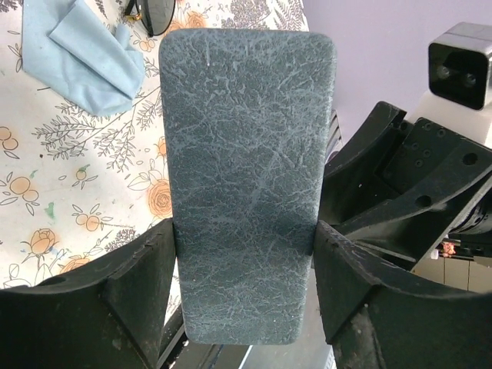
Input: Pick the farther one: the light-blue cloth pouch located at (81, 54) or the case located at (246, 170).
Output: light-blue cloth pouch
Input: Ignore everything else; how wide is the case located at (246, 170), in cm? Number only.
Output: 6.4
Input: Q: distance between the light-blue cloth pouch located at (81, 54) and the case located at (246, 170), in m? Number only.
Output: 0.203
